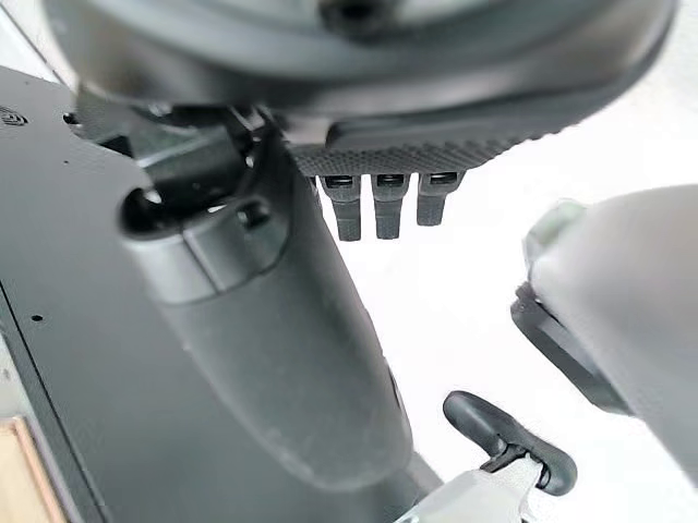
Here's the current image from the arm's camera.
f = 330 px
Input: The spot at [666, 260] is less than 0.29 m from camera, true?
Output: Yep
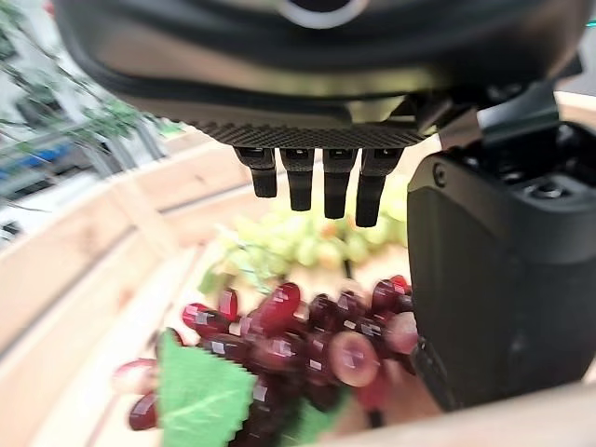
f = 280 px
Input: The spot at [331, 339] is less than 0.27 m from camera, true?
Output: Yep
